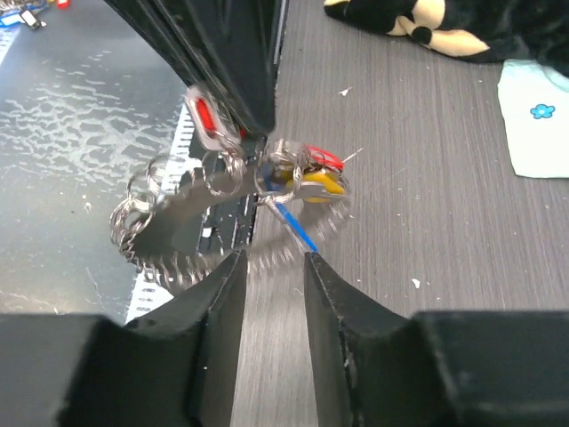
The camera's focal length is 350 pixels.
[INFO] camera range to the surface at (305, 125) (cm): 48.0
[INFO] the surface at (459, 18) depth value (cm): 45.5
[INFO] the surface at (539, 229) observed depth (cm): 39.8
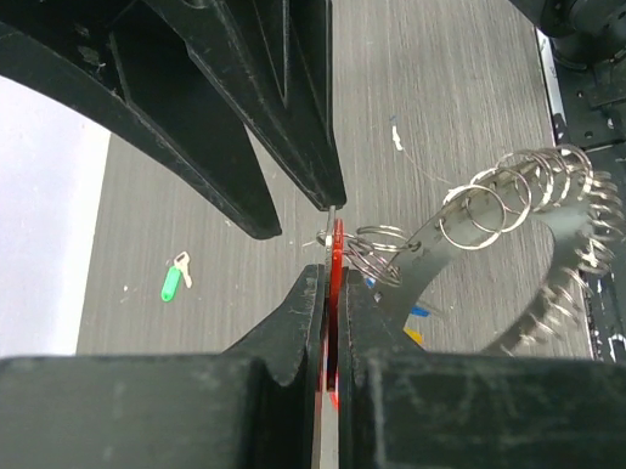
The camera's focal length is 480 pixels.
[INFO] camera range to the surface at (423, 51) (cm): 51.3
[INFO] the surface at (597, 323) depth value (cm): 35.4
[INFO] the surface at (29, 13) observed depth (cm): 13.2
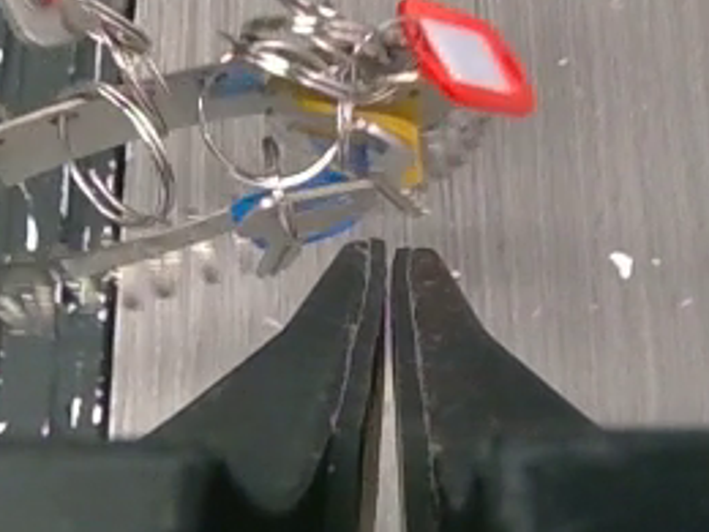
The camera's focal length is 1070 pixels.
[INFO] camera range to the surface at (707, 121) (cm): 40.9
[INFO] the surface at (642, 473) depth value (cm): 3.5
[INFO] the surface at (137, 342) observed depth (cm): 41.0
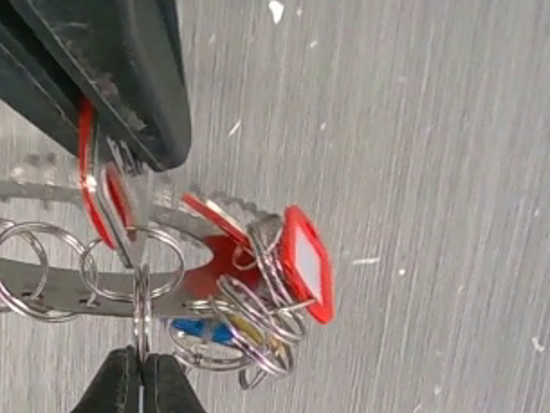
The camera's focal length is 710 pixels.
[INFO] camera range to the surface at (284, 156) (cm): 41.1
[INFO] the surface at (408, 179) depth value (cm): 43.6
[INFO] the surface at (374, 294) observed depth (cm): 44.4
